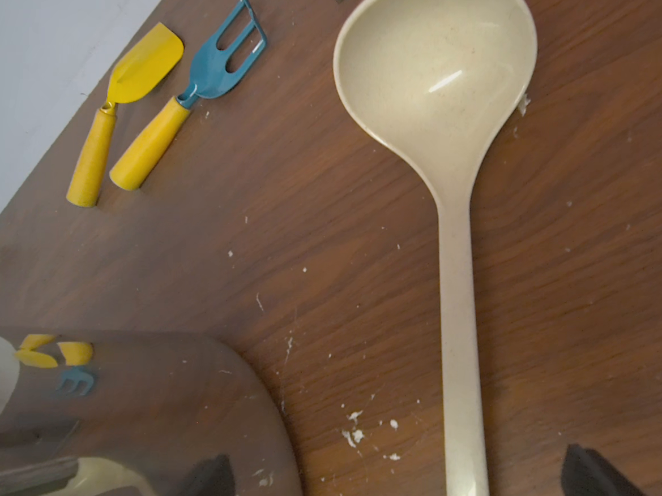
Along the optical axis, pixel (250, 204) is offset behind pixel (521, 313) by 14 cm.
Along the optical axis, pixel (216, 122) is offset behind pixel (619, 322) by 22 cm.
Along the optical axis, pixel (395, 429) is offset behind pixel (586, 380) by 5 cm.
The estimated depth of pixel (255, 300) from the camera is 28 cm.
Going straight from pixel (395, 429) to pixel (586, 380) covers 9 cm.
